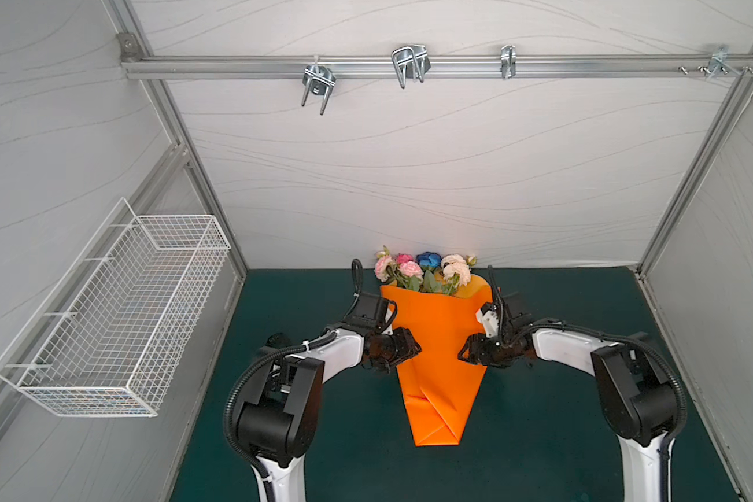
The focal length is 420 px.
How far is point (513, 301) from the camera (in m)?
0.855
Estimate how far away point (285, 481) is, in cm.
56.7
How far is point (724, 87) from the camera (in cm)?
89.3
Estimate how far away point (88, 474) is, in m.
0.695
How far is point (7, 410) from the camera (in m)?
0.532
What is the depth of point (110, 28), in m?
0.761
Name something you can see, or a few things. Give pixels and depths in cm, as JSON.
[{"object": "small metal bracket", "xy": [508, 63], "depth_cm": 80.3}, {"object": "right metal bolt clamp", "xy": [718, 61], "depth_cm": 78.4}, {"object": "aluminium top crossbar", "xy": [135, 67], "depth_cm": 79.1}, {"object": "white wire basket", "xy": [113, 337], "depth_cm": 69.6}]
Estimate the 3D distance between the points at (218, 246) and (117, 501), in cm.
49.4
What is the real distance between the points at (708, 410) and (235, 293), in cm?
128.5
